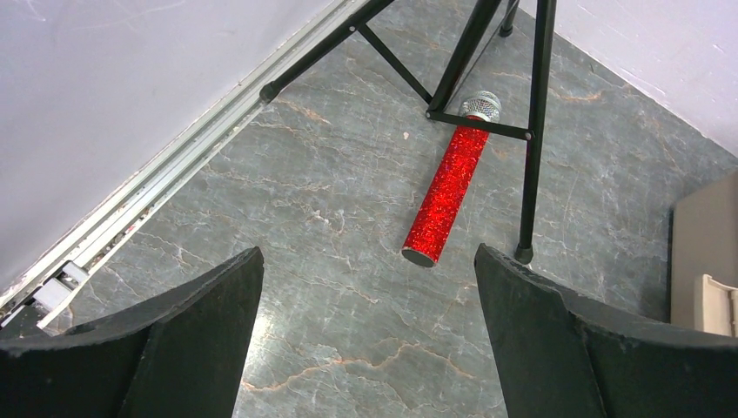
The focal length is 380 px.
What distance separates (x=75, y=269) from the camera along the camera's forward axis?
1.144 feet

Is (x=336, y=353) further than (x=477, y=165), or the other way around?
(x=477, y=165)

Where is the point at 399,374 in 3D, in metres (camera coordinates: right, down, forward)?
(0.024, 0.158, 0.361)

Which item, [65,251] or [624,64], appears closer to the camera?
[65,251]

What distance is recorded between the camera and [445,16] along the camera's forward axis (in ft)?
1.795

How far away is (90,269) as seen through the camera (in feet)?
1.141

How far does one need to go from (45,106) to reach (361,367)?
0.333 m

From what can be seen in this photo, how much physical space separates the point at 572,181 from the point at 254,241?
399 millimetres

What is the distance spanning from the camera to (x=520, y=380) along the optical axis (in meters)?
0.105

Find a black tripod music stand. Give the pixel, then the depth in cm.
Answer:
[531, 131], 33.1 cm

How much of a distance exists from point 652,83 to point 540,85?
0.400 m

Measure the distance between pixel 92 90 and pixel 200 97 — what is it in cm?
13.2

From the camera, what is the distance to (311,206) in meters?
0.402

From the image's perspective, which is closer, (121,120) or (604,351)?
(604,351)

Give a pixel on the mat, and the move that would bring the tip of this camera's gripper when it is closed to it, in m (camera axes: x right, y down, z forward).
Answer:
(365,331), offset (-0.008, 0.099, 0.219)

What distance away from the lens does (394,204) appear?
42.3 centimetres

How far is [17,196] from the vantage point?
301mm

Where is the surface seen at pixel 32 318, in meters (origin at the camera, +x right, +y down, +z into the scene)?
(-0.300, 0.094, 0.327)

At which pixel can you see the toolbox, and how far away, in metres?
[705, 253], 0.422 metres

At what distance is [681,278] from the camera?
0.443 meters
